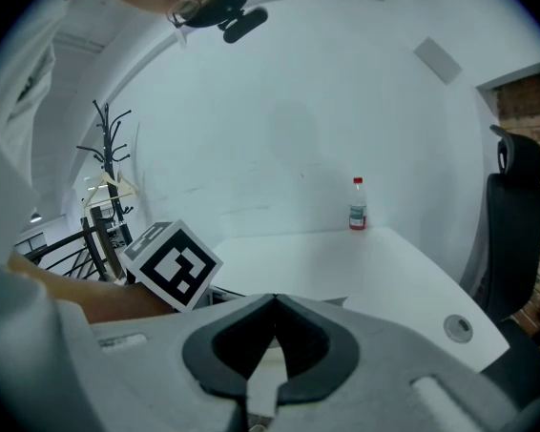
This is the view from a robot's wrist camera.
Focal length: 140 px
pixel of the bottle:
column 356, row 203
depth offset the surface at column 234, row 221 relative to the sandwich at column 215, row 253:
Sandwich not visible.
